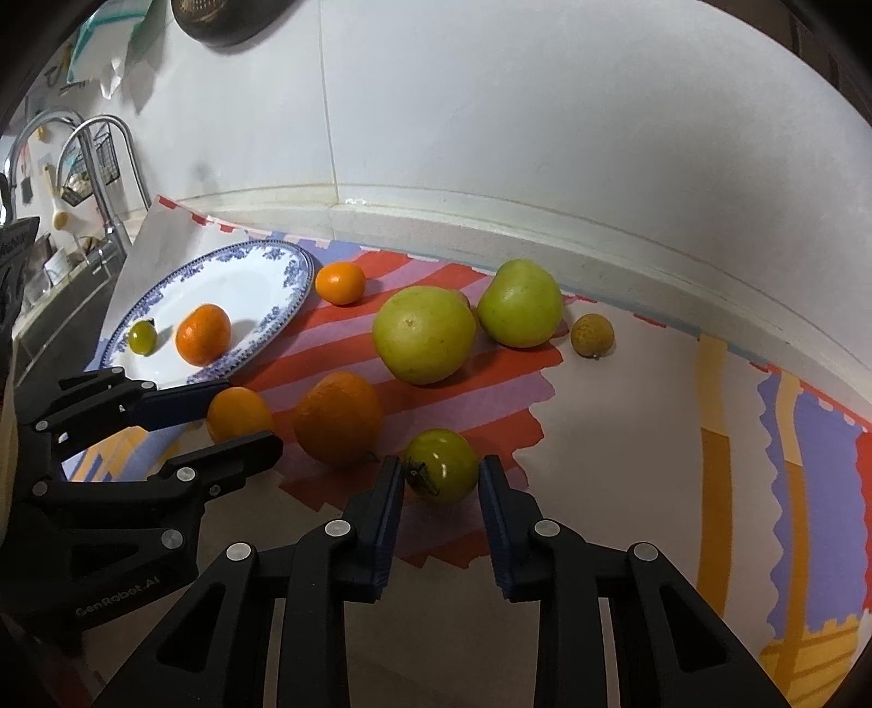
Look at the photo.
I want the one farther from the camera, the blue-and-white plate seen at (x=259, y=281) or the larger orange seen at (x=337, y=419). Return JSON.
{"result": "blue-and-white plate"}
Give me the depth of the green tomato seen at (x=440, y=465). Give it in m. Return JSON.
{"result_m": 0.11}
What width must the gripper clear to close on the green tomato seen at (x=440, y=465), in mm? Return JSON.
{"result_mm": 28}
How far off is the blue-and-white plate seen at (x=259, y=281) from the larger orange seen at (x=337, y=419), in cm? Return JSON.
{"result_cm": 20}
